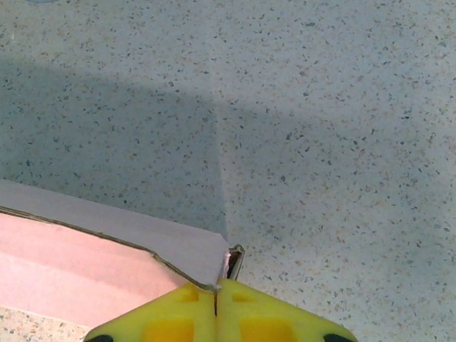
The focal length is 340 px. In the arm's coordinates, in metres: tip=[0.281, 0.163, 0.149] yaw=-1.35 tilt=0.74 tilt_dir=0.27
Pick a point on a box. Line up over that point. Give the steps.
Box: pixel (16, 246)
Spot straight below the gripper: (225, 281)
Gap right in the image ~ -0.059 m
Gap up in the image ~ 0.014 m
Image right, in the arm's axes = (cos(yaw), sin(yaw)) = (cos(-1.35), sin(-1.35)) = (0.219, -0.976)
Image up, in the arm's axes = (-sin(yaw), cos(yaw)) = (0.976, 0.219)
Move = gap right * image right + gap up * image up = -0.059 * (0.219, -0.976) + 0.014 * (0.976, 0.219) = (0.001, 0.061) m
Target = tip + move = (0.281, 0.163) + (0.001, 0.061) = (0.282, 0.224) m
Length of the move = sqrt(0.001**2 + 0.061**2) = 0.061 m
Lined up before the move (within 0.02 m)? 0.061 >= 0.02, so no
